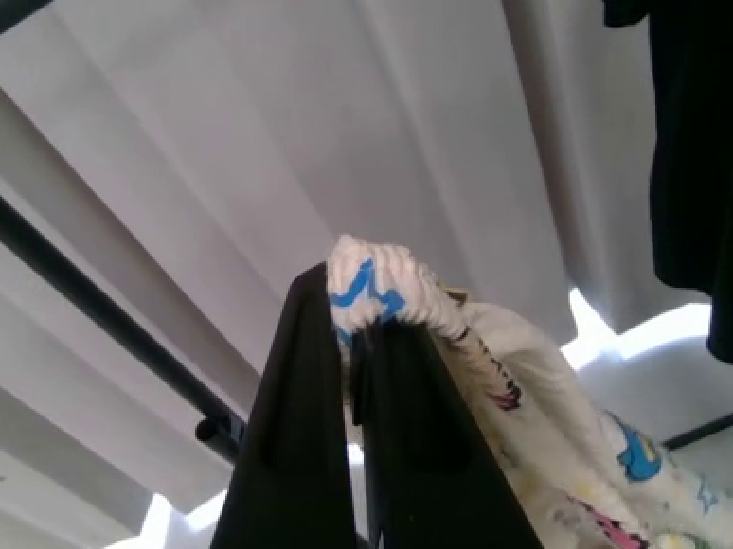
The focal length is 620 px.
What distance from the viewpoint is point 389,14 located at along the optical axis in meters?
0.760

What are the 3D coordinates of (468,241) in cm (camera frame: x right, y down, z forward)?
(17.5, -5.6, 110.4)

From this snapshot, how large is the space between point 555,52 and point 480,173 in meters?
0.217

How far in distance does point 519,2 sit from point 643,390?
0.722 m

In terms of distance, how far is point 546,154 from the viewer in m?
1.027

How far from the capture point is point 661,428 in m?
1.119

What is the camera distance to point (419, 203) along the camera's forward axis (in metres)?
1.022

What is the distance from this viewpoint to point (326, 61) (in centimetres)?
78.6

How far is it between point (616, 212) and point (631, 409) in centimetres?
35.4

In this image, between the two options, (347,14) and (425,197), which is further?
(425,197)

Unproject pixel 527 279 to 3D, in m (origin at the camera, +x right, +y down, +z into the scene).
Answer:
(0.306, 0.011, 1.231)

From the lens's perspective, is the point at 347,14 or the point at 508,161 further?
the point at 508,161

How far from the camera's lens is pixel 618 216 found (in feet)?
3.629

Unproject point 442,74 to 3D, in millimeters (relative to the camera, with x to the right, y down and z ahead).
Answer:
(99, -267, 853)

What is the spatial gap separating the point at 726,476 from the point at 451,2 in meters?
0.850

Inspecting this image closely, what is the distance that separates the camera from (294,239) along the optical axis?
889 mm

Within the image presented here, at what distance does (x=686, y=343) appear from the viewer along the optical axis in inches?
47.25

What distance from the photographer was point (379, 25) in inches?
30.09

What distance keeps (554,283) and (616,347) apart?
0.548 feet

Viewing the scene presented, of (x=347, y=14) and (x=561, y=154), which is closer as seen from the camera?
(x=347, y=14)

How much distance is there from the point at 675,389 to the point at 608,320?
0.170m
